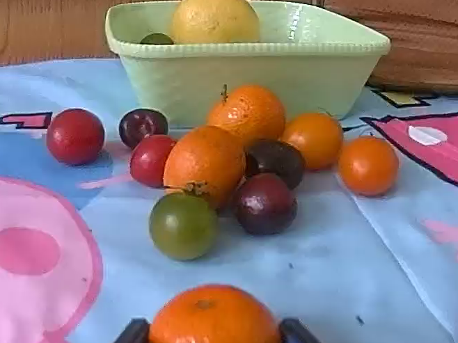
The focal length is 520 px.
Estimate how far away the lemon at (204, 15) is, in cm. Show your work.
Actual size: about 6.0 cm
Opposite edges: (172, 15), (256, 15)
Size in the image = 256 - 172 = 84 px
Distance from the camera = focal length * actual size / size in the image = 520 * 6.0 / 84 = 37.1 cm
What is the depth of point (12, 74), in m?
0.388
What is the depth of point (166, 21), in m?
0.404
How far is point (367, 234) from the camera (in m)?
0.222
